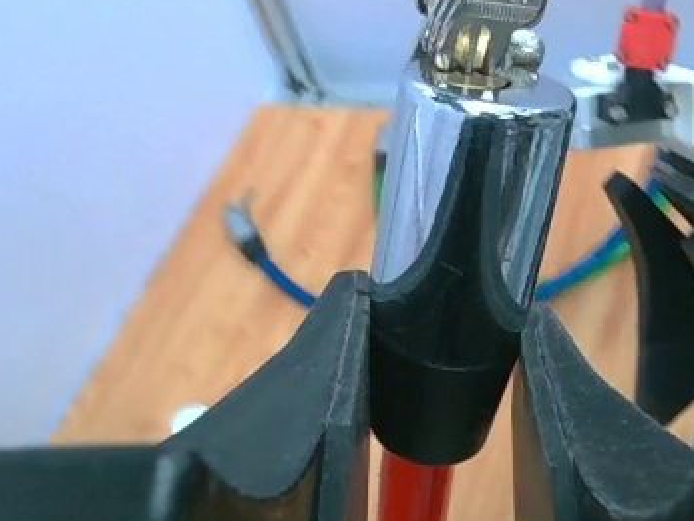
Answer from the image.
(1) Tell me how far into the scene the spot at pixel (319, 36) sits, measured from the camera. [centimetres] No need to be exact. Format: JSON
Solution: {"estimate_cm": 98}
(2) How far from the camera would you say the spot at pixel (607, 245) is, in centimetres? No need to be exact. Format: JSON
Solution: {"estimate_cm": 71}
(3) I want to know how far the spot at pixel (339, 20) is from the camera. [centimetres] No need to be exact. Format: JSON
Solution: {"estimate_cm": 95}
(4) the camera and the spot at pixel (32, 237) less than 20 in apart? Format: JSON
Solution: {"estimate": false}
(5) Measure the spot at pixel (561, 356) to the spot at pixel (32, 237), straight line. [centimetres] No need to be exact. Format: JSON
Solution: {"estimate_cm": 70}
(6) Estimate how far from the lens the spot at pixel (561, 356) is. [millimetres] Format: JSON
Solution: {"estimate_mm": 110}
